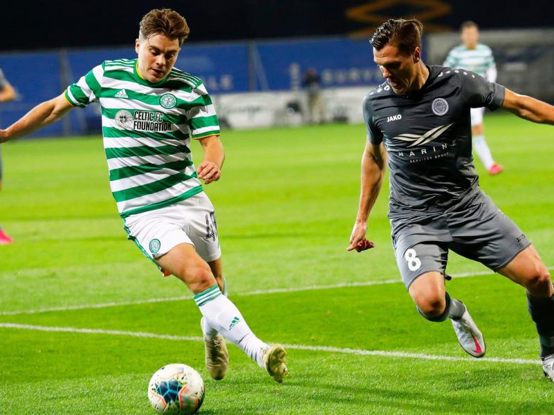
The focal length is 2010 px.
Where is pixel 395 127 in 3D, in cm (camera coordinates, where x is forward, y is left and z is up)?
(1119, -66, 45)

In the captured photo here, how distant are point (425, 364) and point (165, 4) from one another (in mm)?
67189

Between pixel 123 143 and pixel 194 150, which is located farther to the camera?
pixel 194 150

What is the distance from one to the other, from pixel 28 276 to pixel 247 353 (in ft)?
31.8

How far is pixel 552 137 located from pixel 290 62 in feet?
90.4

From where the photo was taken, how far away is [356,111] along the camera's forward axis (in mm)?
69672

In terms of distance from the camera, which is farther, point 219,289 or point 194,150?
point 194,150

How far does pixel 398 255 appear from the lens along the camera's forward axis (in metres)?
11.4

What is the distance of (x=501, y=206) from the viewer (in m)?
26.1

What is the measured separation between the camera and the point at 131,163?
11.4 metres

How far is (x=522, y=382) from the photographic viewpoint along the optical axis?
10984 millimetres

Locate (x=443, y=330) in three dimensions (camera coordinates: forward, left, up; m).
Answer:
(13.96, -1.16, -0.86)

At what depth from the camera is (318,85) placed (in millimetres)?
75242

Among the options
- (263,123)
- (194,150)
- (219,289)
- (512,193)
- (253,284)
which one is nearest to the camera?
(219,289)

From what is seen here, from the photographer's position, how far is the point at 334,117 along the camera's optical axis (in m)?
70.6

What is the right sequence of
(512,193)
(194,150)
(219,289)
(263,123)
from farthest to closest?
(263,123), (194,150), (512,193), (219,289)

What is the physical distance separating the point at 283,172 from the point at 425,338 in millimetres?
24491

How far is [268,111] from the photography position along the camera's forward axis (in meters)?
69.9

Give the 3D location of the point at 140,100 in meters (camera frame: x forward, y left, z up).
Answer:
(11.40, 0.77, 0.61)

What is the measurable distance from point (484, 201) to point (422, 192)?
0.35 meters

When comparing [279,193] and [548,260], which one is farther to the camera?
[279,193]

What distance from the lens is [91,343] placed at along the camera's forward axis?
14164 millimetres

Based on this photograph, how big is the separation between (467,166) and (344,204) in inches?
668
